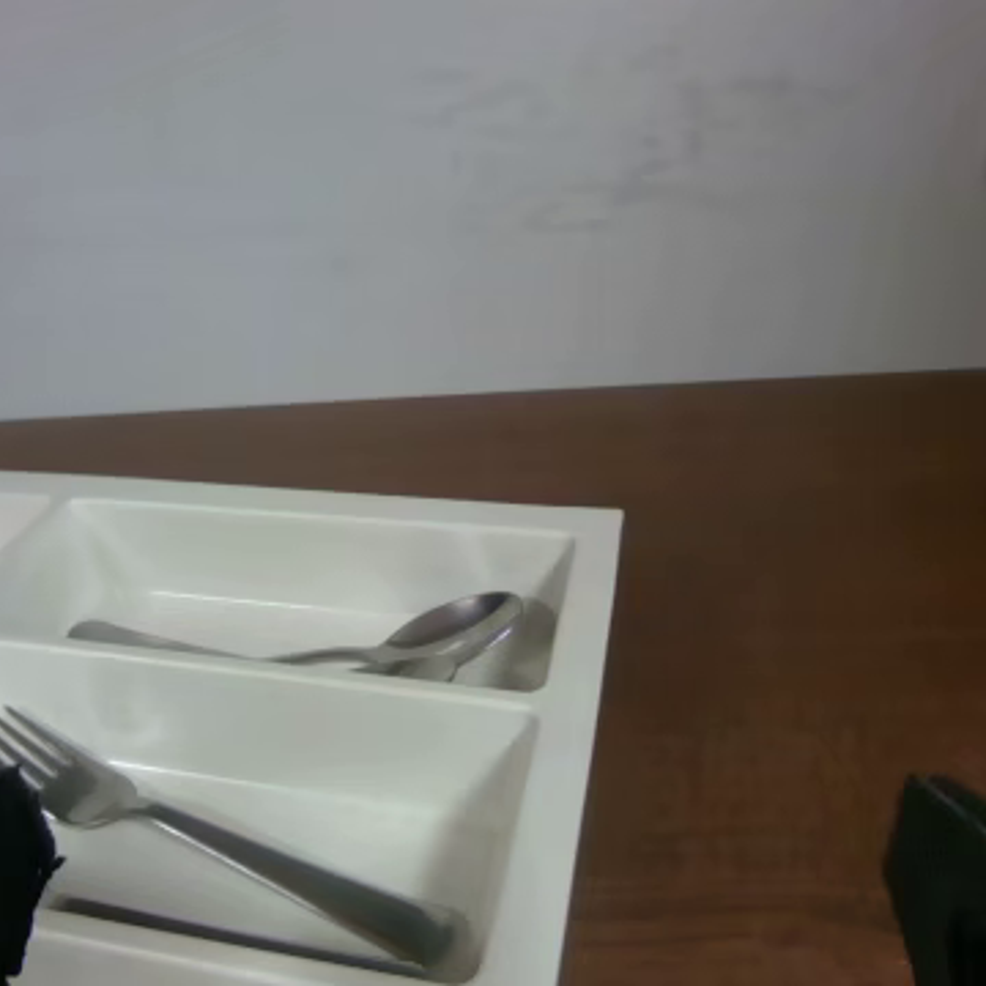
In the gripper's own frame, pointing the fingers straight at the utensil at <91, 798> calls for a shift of 0.132 m to the left and 0.161 m down.
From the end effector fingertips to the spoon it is 0.273 m.
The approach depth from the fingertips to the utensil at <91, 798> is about 0.170 m.
